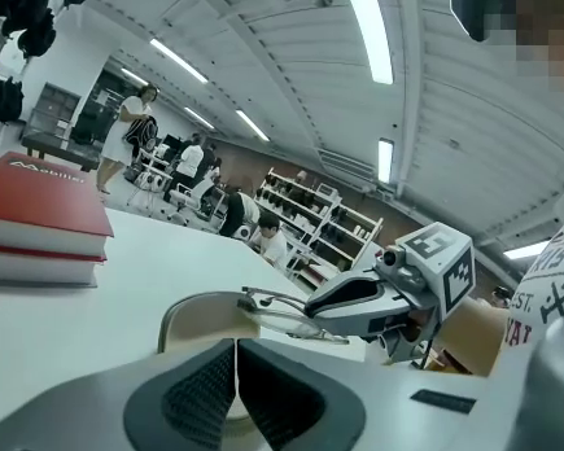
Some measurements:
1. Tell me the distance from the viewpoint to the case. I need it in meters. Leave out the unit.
0.19
